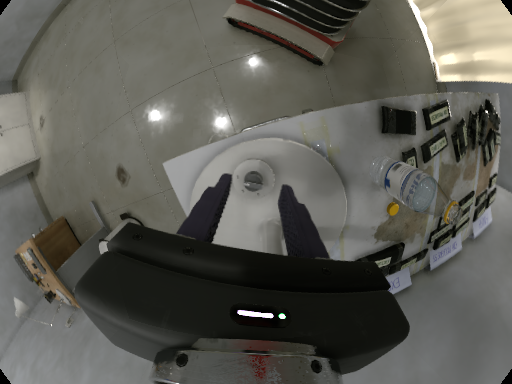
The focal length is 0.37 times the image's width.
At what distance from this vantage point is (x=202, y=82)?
91.7 centimetres

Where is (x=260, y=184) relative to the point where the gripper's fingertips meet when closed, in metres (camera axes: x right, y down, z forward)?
(0.007, -0.008, 0.077)

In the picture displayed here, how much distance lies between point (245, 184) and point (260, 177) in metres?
0.03

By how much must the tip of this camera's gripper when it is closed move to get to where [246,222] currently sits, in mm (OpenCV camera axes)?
(-17, 59, 134)

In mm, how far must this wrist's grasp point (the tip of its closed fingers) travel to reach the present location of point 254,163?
101

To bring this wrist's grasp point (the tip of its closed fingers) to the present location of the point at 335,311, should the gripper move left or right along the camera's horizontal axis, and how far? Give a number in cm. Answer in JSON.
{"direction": "right", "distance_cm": 2.8}

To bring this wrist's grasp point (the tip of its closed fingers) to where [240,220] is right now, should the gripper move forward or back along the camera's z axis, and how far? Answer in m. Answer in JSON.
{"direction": "forward", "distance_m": 0.135}

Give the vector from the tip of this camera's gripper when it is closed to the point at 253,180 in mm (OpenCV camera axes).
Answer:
(-3, -15, 86)

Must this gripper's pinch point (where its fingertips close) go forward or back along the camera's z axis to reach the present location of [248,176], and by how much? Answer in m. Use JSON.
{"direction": "forward", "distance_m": 0.084}

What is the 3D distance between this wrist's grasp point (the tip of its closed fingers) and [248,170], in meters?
0.10

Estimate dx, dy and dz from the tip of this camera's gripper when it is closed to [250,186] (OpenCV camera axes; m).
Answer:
(-0.008, -0.005, 0.078)

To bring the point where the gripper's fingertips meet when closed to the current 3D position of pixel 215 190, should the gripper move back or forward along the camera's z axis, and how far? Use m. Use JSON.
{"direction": "back", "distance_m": 0.055}

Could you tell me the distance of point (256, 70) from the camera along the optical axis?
89.2 centimetres

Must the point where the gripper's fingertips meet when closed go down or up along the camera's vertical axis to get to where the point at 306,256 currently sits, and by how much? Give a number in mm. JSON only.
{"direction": "down", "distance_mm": 39}

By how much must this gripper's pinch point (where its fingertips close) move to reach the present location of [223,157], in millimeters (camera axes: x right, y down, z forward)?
(-56, -57, 109)

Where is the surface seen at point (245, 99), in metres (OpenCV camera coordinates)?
(-0.059, -0.516, 0.958)

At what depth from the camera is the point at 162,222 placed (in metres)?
1.27

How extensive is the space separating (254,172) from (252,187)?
1.03 inches

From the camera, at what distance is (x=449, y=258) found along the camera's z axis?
0.42 meters

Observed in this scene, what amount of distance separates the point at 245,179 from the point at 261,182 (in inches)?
1.02
